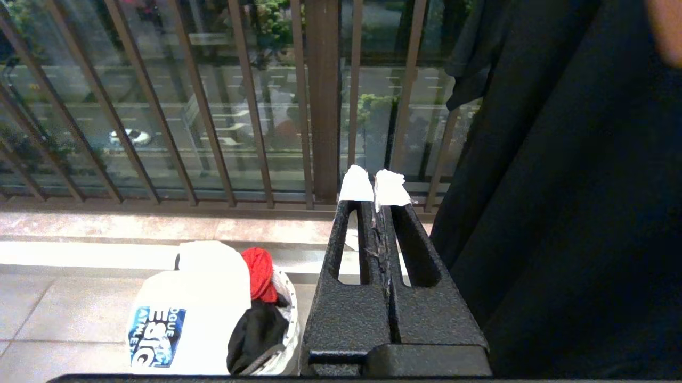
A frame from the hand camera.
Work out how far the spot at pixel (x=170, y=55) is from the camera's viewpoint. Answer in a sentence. It's roughly 80.2 cm from the lens.
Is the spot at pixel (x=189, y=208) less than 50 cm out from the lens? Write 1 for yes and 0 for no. 0
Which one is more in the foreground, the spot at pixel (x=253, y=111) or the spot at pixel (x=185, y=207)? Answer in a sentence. The spot at pixel (x=253, y=111) is the nearer one.
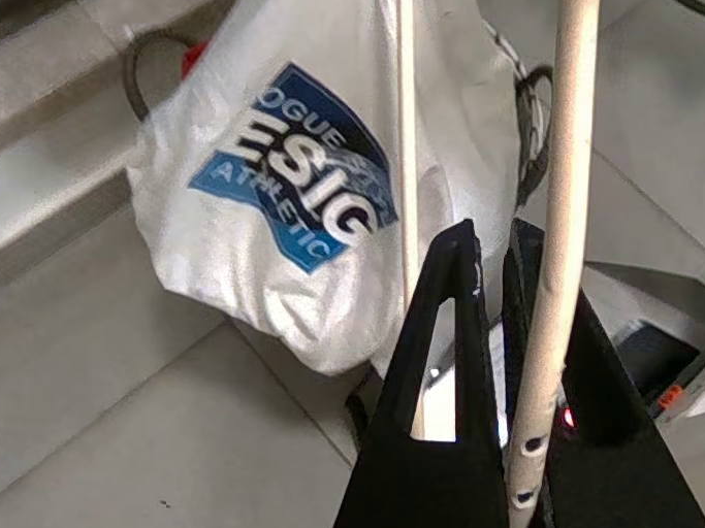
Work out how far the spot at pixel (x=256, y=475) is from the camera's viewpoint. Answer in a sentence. It's roughly 89.9 cm from the lens.
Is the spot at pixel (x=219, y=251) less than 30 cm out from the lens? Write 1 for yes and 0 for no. 0
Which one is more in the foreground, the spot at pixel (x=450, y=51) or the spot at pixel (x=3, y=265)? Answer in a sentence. The spot at pixel (x=450, y=51) is the nearer one.
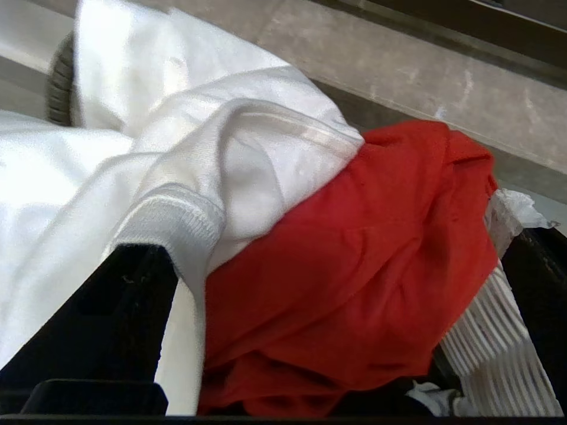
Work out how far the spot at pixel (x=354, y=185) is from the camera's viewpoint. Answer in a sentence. It's roughly 17.5 cm from the lens.
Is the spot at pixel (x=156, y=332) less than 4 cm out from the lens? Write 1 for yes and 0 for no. 0
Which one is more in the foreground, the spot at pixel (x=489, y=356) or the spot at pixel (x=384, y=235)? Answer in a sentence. The spot at pixel (x=384, y=235) is the nearer one.
